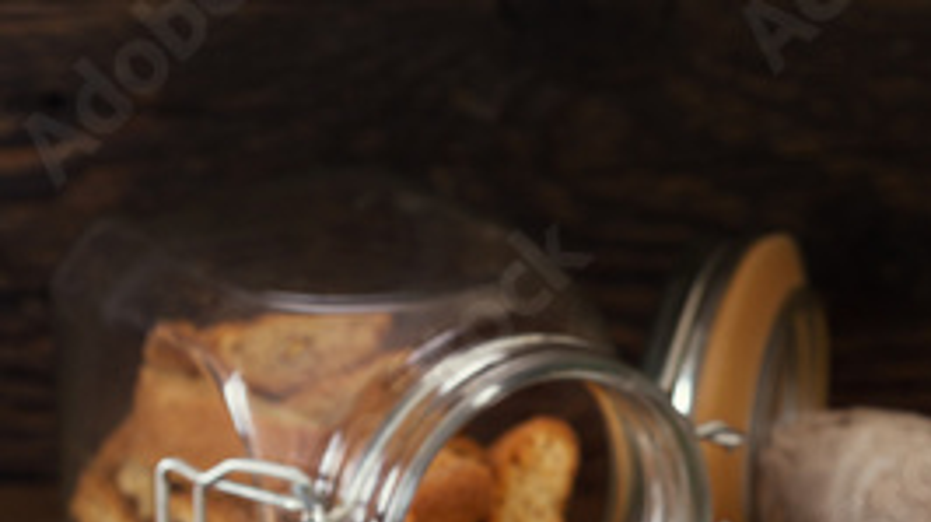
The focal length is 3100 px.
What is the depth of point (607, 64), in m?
0.875
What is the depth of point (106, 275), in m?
0.799
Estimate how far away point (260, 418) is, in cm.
71.9
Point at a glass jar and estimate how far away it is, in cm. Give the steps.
Position in the image: (418, 436)
Endpoints: (68, 408), (754, 471)
Size in the image = √((754 − 68)² + (471 − 408)²) = 689 px
True size ≈ 16.9 cm
Depth = focal length × true size / size in the image = 3100 × 16.9 / 689 = 76.0 cm
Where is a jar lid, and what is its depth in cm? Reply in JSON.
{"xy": [743, 383], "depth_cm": 81.0}
